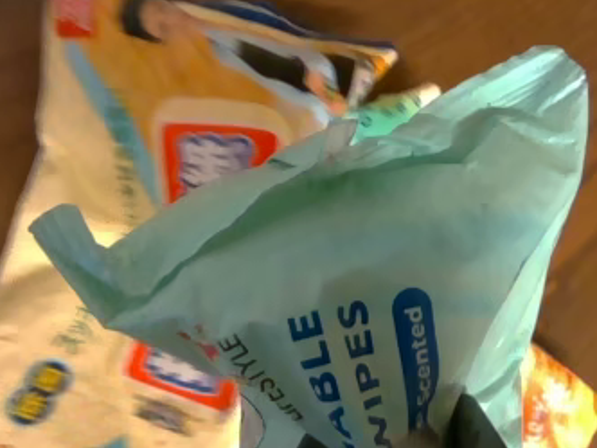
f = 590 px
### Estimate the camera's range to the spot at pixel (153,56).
192 millimetres

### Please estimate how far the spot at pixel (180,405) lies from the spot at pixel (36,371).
47 millimetres

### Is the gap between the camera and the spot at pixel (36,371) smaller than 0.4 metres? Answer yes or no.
yes

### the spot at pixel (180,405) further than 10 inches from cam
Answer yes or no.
no

